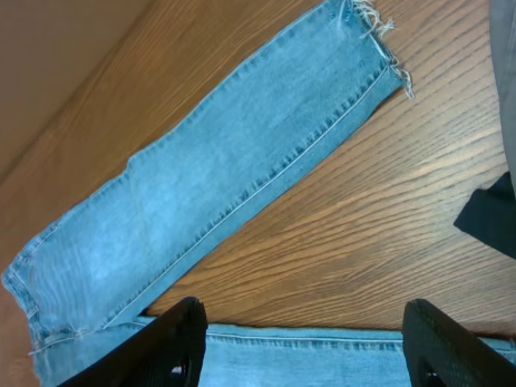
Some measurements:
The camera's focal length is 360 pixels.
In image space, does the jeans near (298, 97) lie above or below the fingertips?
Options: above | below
above
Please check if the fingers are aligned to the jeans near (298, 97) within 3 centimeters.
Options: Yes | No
Yes
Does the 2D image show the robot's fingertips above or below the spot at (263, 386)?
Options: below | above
above
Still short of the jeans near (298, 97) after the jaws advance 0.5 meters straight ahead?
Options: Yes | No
No
